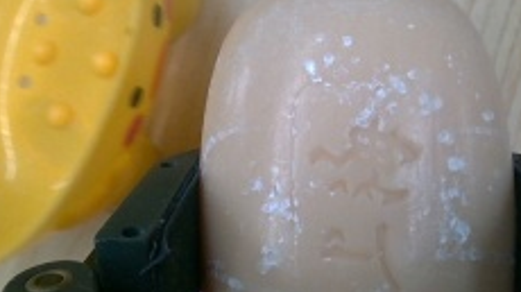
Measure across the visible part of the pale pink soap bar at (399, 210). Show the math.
True size ~ 4.9 cm
Edge pixels: (205, 210), (513, 210)
Apparent size = 513 - 205 = 308 px
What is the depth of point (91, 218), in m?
0.162
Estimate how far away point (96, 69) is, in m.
0.130
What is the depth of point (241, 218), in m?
0.074
